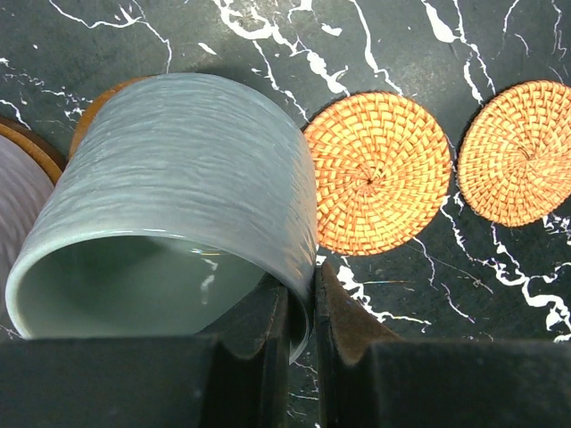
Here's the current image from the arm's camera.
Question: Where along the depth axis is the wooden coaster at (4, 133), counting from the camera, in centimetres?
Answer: 20.6 cm

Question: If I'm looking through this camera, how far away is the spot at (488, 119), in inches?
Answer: 9.3 in

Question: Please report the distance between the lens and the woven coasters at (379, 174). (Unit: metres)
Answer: 0.244 m

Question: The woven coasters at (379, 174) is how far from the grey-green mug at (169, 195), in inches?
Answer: 6.6 in

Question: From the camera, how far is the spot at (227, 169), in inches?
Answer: 4.6 in

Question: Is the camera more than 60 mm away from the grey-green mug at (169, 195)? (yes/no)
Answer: Yes

